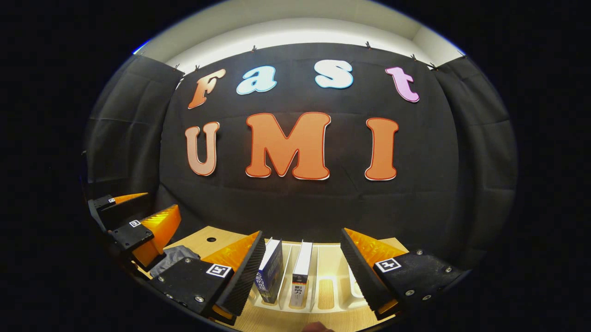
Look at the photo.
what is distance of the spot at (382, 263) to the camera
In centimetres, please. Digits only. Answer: 6.5
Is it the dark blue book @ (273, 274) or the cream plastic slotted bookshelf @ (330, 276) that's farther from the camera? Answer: cream plastic slotted bookshelf
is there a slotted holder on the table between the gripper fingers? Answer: Yes, a slotted holder sits between the fingers.
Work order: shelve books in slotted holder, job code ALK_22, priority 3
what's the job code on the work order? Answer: ALK_22
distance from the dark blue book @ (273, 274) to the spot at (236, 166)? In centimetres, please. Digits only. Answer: 55.6
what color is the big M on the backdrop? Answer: The big M is orange.
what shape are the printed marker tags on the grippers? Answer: The marker tags are square.
